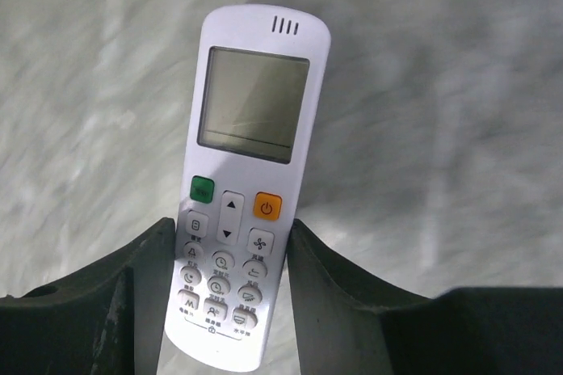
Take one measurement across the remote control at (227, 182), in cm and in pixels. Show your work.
True size ≈ 4.5 cm
Endpoints: (183, 174), (298, 197)
Size in the image = √((298 − 183)² + (197 − 174)²) = 117 px
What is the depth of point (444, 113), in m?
0.13
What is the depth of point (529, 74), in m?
0.12
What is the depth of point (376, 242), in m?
0.16
